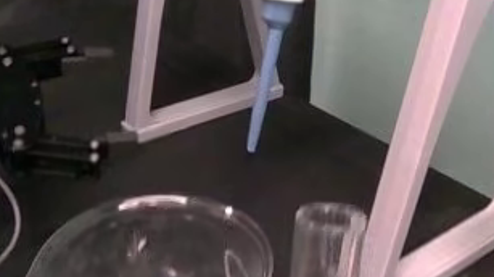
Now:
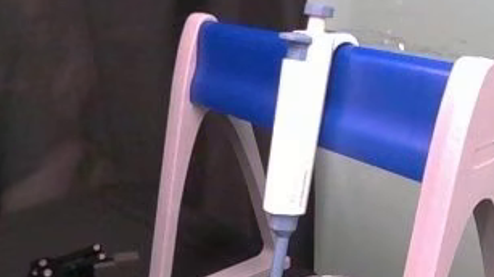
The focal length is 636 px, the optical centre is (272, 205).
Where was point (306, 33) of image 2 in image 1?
out of view
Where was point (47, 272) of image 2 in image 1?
[7, 61]
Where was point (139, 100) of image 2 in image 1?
out of view
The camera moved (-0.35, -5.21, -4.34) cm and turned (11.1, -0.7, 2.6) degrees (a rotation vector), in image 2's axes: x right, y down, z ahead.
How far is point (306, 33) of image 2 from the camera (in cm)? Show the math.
In image 1: out of view, so can't triangulate
Depth ≈ 39.8 cm
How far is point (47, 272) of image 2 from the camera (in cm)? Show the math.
In image 1: (7, 61)
Lens distortion: small
Corrected for the turn = (7, 61) rotated by (-11.1, 0.7, -2.6) degrees = (19, 199)
Parallax in y = 199 - 272 = -73 px
Pixels from centre = 199 - 205 = -6 px
Depth = (focal length · move down - pixels from centre · move ahead) / parallax = (636 · (-5.21) - (-6) · (-4.34)) / (-73) = (-3313.56 - 26.04) / (-73) = -3339.6 / (-73) = 45.7 cm
